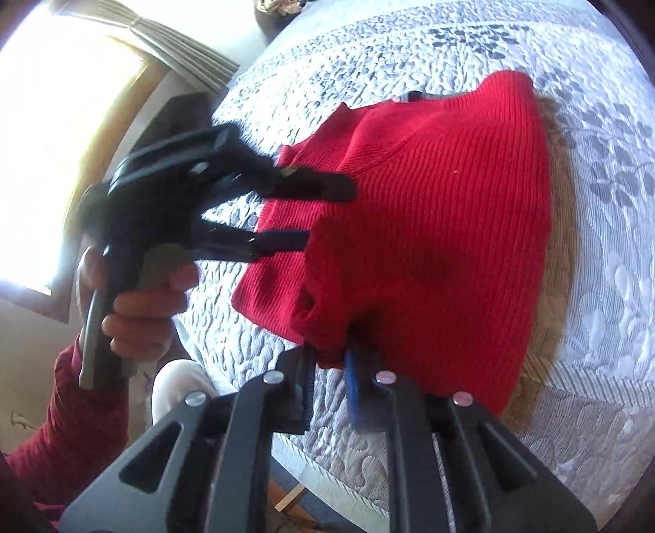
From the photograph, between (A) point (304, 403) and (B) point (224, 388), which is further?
(B) point (224, 388)

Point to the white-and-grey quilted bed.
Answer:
(606,254)

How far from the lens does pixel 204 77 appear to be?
2.989ft

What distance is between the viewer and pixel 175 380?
0.30 meters

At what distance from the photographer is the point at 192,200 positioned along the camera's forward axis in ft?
0.33

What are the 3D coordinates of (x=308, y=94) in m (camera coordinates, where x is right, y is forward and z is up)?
(-0.038, 0.402, 0.340)

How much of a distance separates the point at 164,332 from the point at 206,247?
0.07m

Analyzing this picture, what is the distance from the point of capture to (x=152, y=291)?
12.0 cm

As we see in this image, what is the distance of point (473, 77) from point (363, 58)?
244 mm

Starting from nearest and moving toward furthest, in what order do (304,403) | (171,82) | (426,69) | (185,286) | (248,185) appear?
(304,403)
(248,185)
(185,286)
(426,69)
(171,82)

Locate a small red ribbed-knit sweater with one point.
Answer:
[442, 230]

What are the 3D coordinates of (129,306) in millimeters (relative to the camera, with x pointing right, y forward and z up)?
(-114, 110, -21)

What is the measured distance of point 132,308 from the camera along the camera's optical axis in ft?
0.36

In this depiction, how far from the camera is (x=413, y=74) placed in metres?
0.27

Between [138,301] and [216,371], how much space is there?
24.3 cm

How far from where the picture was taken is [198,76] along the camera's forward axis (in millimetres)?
891

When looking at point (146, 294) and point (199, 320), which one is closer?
point (146, 294)

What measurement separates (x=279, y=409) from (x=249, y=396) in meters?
0.01

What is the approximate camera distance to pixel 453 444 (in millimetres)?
52
